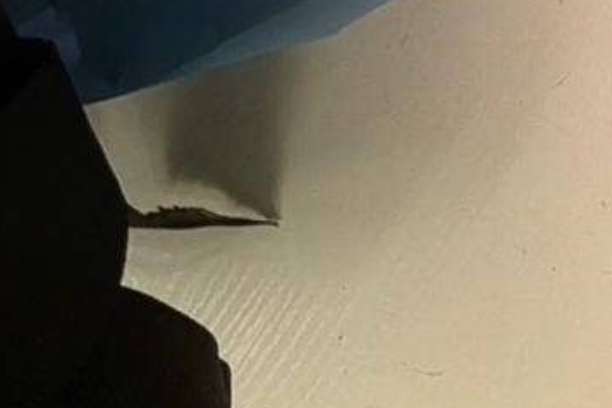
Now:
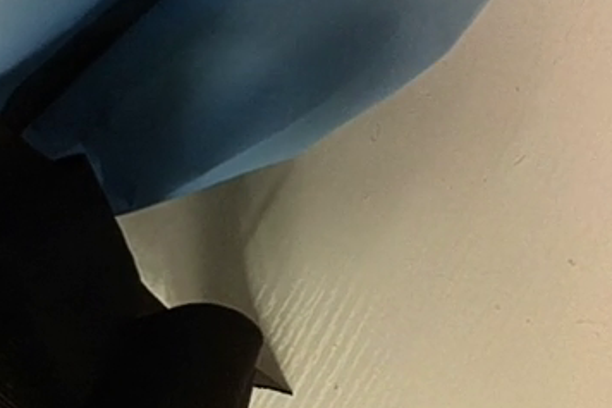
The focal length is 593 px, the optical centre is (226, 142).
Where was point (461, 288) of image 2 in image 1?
[488, 226]
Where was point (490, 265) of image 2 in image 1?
[521, 201]
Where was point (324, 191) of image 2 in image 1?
[342, 101]
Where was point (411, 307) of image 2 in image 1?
[432, 245]
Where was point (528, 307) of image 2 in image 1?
[556, 252]
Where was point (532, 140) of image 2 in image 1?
[573, 60]
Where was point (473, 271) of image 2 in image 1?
[502, 206]
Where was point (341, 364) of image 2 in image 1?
[349, 310]
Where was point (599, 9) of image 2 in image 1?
out of view
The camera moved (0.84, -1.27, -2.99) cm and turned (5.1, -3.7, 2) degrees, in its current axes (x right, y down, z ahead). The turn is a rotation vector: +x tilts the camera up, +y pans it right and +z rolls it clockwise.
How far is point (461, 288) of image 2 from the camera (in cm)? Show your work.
Same point in image 1: (488, 226)
Lens distortion: too large to triangulate
Depth by eye: about 17.5 cm
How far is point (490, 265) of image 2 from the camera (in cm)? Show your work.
Same point in image 1: (521, 201)
Lens distortion: too large to triangulate
Depth by eye: about 17.4 cm
